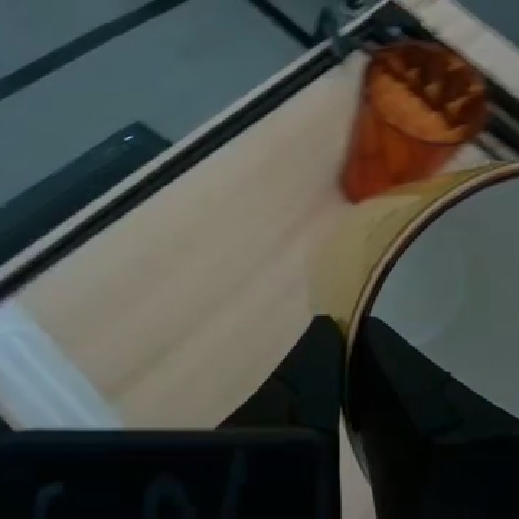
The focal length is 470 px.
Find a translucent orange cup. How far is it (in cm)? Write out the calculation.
Position in the image: (423, 113)
Opposite edges: (357, 114), (469, 139)
Apparent span = √((469 - 357)² + (139 - 114)²) = 115 px
Physical span ≈ 8.3 cm
Depth = focal length · physical span / apparent span = 470 · 8.3 / 115 = 33.9 cm
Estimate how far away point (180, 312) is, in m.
0.332
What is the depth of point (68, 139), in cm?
152.8
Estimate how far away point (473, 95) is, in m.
0.336
